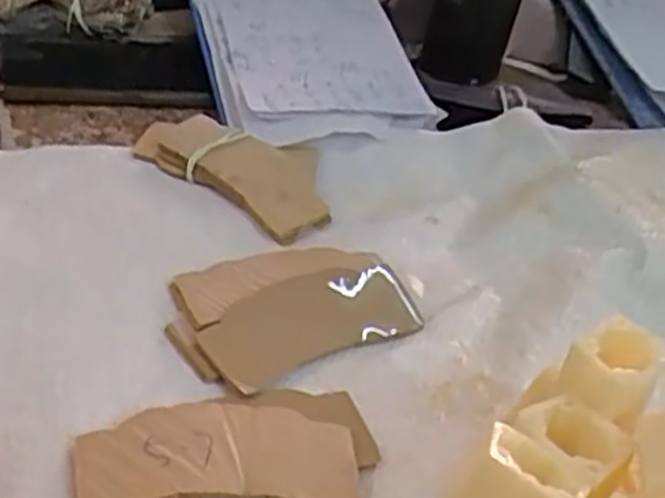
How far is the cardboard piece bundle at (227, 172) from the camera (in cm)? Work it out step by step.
Opposite edges: (153, 123), (323, 224)
Physical size ≈ 12.0 cm
Apparent size = √((323 − 153)² + (224 − 123)²) = 198 px
Focal length ≈ 810 px
Depth = focal length × physical size / apparent size = 810 × 12.0 / 198 = 49.1 cm
